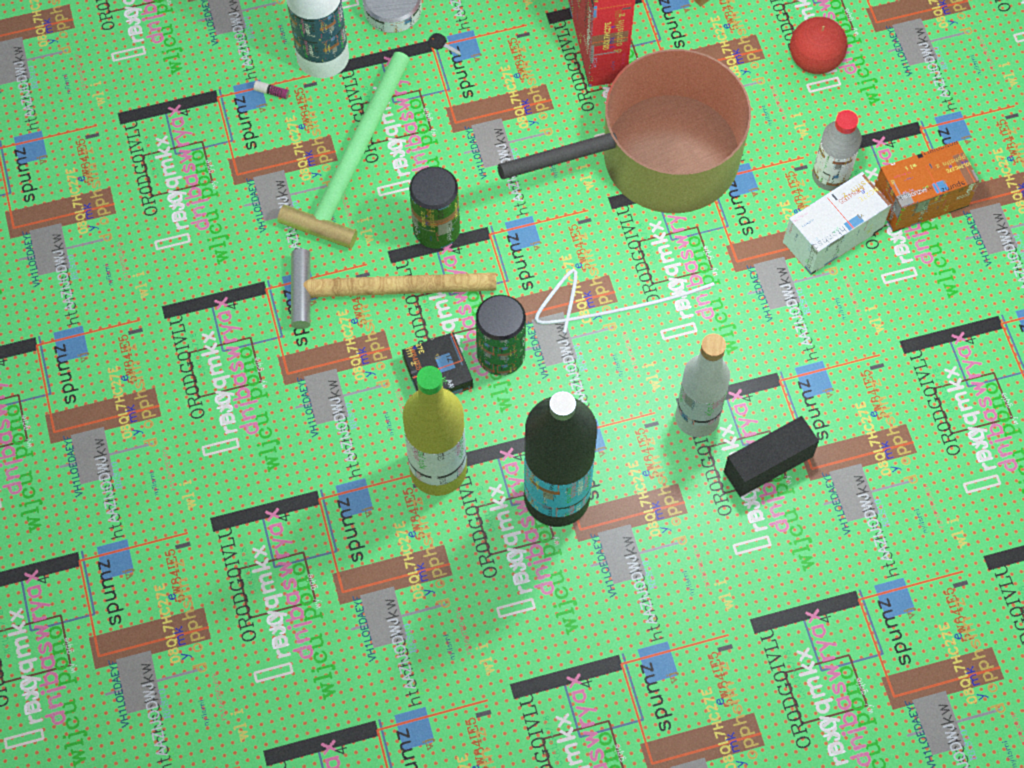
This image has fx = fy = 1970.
**Let me check the distance from the battery at x=271, y=90 to the spot at pixel x=685, y=172.**
The distance is about 2.0 ft.

**Estimate how far from the lens the can at x=435, y=207 is.**
Maybe 8.6 ft.

**From the camera, how far is the battery at x=271, y=90?**
It's 9.3 ft away.

